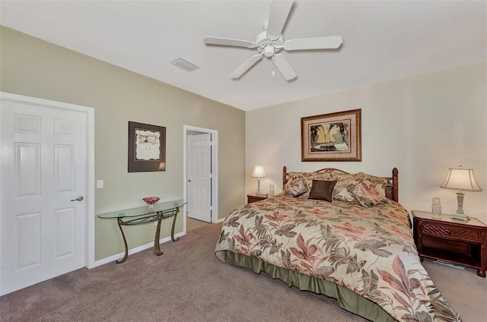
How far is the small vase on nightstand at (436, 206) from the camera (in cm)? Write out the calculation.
Edge pixels: (436, 197), (436, 218)
True size: about 29.7 cm
Size in pixels = 218 - 197 = 21 px
Focal length: about 210 px
Distance = focal length * true size / size in pixels = 210 * 29.7 / 21 = 297.0 cm
